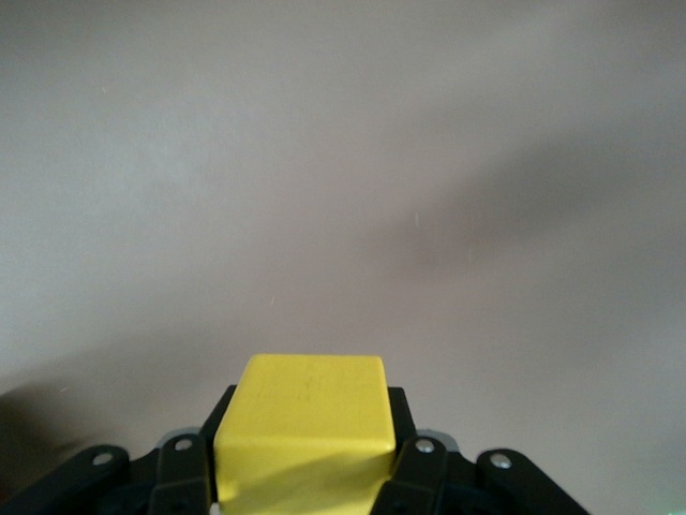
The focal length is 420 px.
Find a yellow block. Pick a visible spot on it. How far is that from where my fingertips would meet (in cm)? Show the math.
Where the fingertips would meet: at (318, 410), depth ≈ 16.4 cm
Yellow block: at (306, 440), depth ≈ 11.2 cm
Ahead = object depth − fingertip depth = 11.2 − 16.4 = -5.2 cm
Right of the fingertips ≈ 0.0 cm
Down from the fingertips ≈ -1.1 cm
Distance = √(ahead² + right² + down²) = √((-5.2)² + 0.0² + (-1.1)²) = 5.3 cm
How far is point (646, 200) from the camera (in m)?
0.403
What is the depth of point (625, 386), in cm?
47.2
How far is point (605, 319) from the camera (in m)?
0.445
